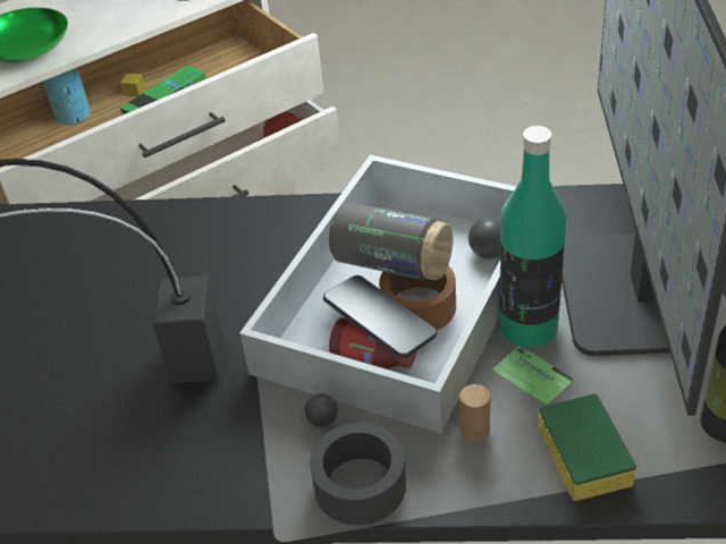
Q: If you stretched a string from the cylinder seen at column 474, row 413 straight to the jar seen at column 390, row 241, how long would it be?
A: 0.25 m
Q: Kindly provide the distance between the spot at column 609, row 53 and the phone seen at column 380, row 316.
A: 0.48 m
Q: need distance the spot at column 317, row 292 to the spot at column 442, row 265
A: 0.19 m
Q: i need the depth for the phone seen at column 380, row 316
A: 1.29 m
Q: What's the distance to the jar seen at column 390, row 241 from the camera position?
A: 1.30 m
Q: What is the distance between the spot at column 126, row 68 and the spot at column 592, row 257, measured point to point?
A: 1.10 m
